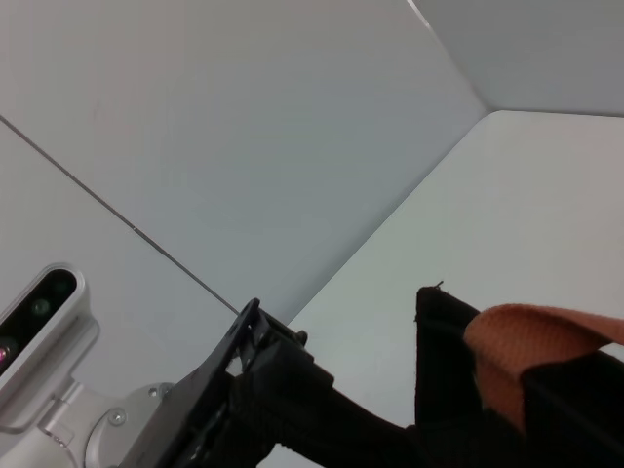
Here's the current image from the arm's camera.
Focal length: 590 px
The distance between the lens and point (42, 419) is 11 inches.
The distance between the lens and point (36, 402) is 11 inches.
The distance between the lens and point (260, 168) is 27 inches.
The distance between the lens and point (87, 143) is 24 inches.
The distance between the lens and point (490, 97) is 29 inches.
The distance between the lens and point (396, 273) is 25 inches.
